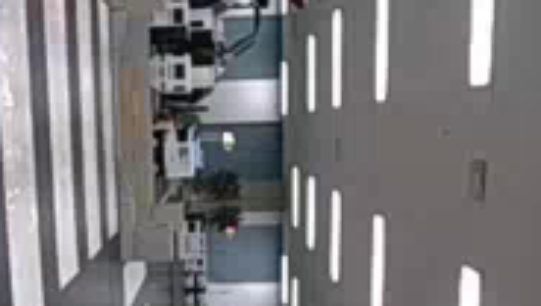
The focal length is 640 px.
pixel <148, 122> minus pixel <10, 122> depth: 4.43 metres
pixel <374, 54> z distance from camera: 6.92 metres
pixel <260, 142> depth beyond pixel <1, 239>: 10.36 metres
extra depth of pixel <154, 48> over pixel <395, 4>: 2.86 metres
